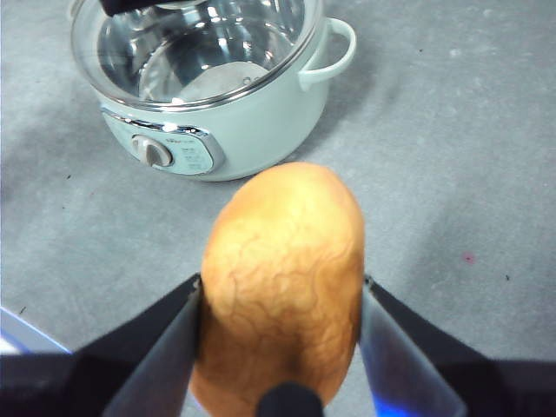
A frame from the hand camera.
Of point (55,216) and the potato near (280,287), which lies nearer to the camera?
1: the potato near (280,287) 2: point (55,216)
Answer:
1
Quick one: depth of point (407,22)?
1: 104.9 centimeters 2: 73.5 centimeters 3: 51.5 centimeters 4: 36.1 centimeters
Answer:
3
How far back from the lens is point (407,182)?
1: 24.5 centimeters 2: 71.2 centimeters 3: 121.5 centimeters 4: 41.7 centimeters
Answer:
4
